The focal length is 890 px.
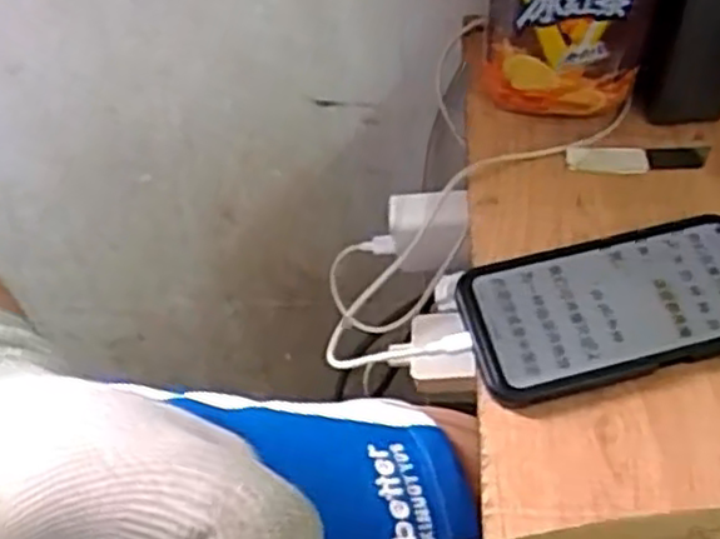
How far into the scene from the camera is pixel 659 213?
0.51 metres

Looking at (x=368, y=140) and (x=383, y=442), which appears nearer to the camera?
(x=383, y=442)

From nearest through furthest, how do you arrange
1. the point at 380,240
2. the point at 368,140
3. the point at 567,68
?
the point at 567,68 → the point at 380,240 → the point at 368,140

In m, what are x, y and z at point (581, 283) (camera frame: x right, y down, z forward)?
(0.120, 0.008, 0.476)

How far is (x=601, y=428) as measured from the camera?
43.3 cm

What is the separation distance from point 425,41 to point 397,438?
31.8 cm

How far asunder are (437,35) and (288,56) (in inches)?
4.78

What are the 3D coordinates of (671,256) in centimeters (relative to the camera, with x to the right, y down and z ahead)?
(17.3, -0.7, 47.9)

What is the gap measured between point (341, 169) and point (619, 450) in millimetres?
427

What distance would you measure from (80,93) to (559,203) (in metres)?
0.42

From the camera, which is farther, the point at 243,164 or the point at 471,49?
the point at 243,164

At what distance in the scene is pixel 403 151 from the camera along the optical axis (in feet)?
2.50

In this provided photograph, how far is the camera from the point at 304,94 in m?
0.72

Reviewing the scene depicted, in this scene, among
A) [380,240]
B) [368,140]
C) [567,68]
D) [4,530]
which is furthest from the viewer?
[368,140]

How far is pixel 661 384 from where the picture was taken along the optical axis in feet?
1.47

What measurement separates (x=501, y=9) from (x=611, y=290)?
171 millimetres

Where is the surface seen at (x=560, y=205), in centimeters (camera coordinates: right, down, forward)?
(11.7, -3.7, 51.0)

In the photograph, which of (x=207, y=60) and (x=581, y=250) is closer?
(x=581, y=250)

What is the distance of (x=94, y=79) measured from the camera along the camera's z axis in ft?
2.39

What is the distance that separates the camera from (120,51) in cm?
70.4

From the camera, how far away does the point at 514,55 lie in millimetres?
518

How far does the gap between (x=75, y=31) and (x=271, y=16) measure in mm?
152

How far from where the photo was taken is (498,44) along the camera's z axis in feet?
1.69
